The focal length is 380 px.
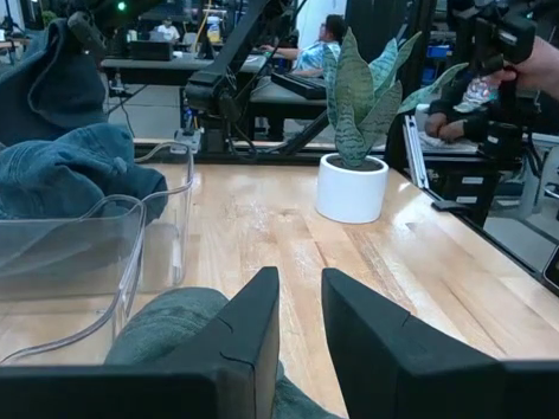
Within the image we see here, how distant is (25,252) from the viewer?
0.326 metres

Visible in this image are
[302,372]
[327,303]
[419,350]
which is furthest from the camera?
[302,372]

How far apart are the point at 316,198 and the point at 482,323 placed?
0.286 meters

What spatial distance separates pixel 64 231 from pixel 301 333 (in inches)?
8.81

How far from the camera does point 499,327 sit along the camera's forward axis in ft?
1.207

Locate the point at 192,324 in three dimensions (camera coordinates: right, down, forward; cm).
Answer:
(-4.1, 5.4, 17.5)

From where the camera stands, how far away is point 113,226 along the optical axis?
1.071 ft

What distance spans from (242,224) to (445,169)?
0.439 m

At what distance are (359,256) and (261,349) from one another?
0.418 meters

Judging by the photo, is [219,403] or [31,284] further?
[31,284]

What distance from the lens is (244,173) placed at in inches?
28.02

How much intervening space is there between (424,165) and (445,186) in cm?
8.9

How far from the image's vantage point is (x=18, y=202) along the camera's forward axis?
313 mm

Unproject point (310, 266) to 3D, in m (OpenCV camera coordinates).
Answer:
(0.035, 0.065, 0.438)

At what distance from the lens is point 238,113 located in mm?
710

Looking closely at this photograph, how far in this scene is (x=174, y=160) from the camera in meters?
0.727

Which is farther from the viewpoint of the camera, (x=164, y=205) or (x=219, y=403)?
(x=164, y=205)

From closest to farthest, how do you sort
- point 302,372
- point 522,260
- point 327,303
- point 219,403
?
1. point 219,403
2. point 327,303
3. point 302,372
4. point 522,260

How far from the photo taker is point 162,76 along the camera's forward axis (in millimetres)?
1119

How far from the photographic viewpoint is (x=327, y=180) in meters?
0.554

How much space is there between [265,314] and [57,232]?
309 millimetres

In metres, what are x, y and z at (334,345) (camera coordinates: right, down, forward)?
(0.013, 0.032, 0.091)
